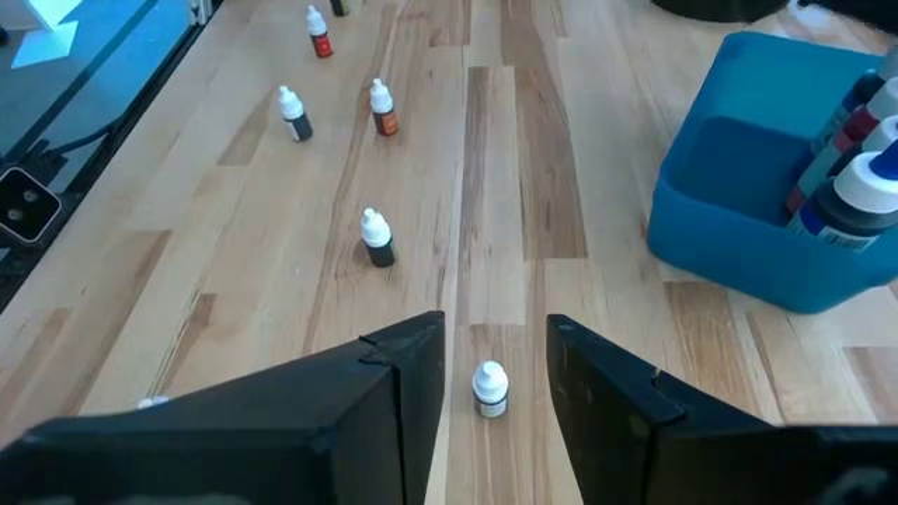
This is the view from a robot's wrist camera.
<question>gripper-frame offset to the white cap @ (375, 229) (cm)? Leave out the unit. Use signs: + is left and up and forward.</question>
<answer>(6.3, -3.0, 17.7)</answer>
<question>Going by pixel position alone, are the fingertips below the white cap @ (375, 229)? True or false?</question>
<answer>True.</answer>
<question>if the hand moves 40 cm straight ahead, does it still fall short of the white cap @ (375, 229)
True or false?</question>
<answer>False.</answer>
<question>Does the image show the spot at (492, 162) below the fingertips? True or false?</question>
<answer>False.</answer>
